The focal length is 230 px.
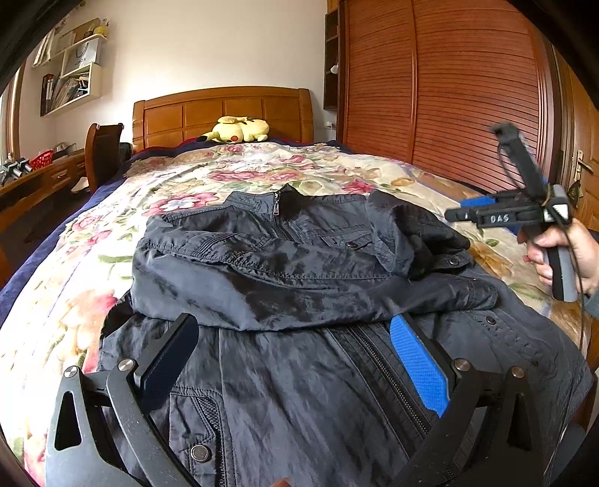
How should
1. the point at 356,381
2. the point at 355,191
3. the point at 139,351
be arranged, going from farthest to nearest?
the point at 355,191
the point at 139,351
the point at 356,381

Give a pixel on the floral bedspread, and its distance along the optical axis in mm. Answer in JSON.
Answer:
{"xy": [112, 232], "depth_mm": 404}

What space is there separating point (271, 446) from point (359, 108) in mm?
1629

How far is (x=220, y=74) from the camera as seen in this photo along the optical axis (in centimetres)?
131.8

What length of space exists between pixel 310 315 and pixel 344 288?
0.196 feet

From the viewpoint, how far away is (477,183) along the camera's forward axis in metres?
0.686

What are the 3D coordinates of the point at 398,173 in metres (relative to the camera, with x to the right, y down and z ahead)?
(0.376, -0.287, 0.747)

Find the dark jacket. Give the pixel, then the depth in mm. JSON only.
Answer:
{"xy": [300, 285], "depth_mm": 261}

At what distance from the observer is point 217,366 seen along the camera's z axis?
0.171 meters

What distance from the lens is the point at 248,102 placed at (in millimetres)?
1459

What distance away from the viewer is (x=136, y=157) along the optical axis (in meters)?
1.137

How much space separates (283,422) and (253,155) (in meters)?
1.335

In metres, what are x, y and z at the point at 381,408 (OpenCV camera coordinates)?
(0.060, 0.108, 0.125)

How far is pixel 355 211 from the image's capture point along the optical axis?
467 millimetres

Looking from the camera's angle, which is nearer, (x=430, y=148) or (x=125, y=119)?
(x=430, y=148)

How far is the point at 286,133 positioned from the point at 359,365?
71.04 inches

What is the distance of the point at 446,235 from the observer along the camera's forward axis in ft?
0.850

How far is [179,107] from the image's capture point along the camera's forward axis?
1292 millimetres

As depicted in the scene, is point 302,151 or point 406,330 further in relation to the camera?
point 302,151
